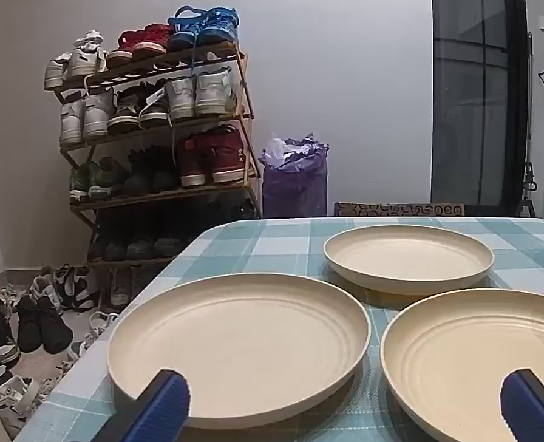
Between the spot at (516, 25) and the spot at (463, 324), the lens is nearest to the spot at (463, 324).
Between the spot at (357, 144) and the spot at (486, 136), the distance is 1.1 m.
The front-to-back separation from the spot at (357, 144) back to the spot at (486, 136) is 0.5 m.
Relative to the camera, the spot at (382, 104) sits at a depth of 1.3 m.
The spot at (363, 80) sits 1.2 m from the camera.
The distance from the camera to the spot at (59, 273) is 1.4 m.
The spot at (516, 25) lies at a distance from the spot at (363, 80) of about 1.3 m.
